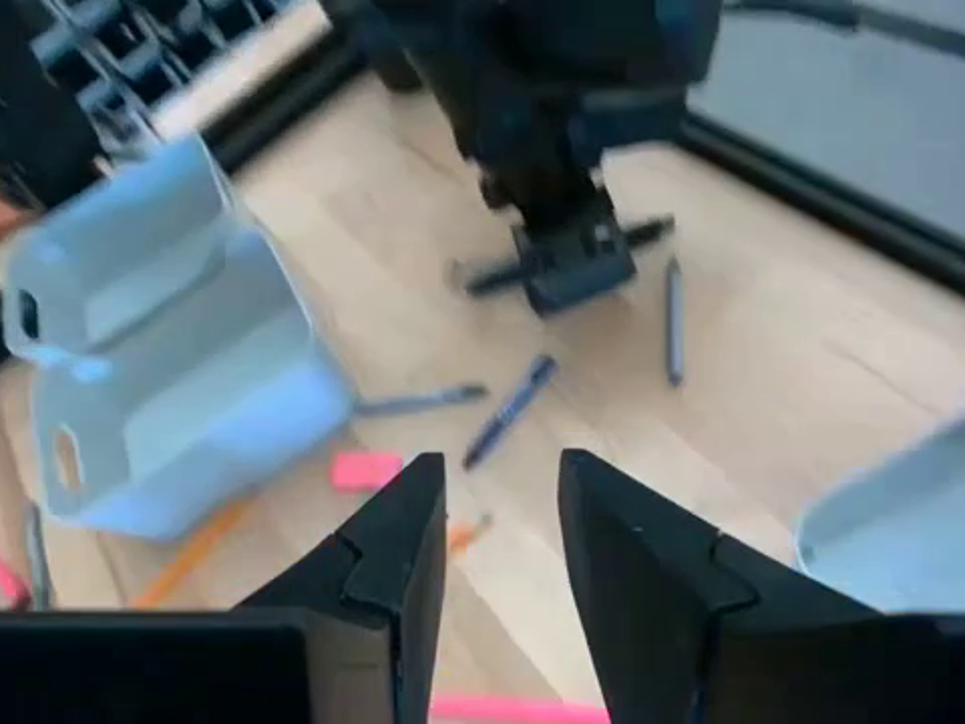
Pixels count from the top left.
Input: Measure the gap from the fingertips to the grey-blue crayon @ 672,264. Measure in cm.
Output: 34.4 centimeters
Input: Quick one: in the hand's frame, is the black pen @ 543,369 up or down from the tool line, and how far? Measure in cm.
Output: 8.9 centimeters down
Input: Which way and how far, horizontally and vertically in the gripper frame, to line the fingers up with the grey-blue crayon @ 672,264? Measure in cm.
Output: 13.8 centimeters to the right and 2.9 centimeters down
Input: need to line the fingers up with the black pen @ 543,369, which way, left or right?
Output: right
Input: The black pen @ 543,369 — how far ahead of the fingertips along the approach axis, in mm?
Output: 285 millimeters
